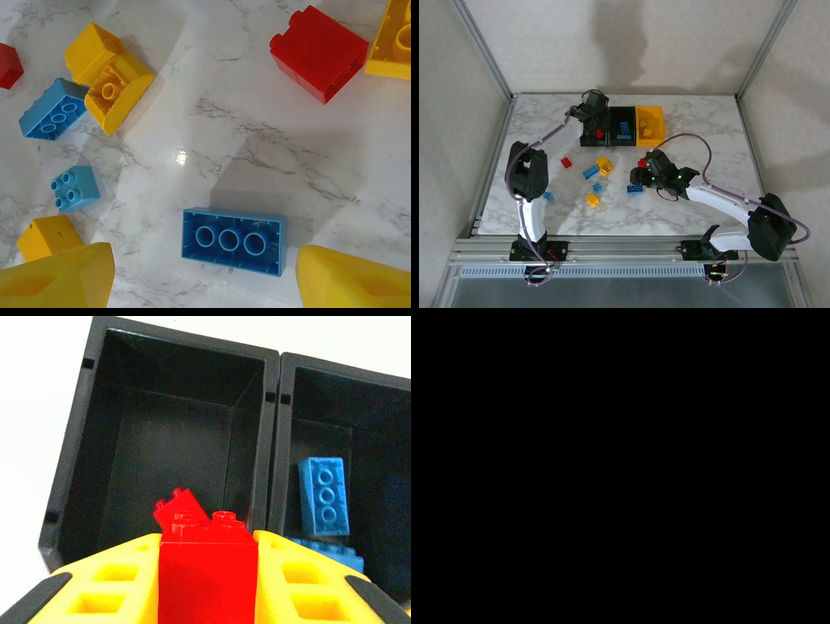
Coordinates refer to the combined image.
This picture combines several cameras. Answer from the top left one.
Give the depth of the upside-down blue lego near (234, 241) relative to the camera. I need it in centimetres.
17.3 cm
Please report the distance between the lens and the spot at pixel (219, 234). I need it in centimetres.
17.4 cm
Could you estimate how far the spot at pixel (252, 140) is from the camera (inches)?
7.4 in
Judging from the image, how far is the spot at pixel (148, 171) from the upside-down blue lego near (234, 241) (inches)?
3.6 in
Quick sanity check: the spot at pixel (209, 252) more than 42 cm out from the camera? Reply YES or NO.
NO
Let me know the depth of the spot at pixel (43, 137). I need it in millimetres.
263 mm
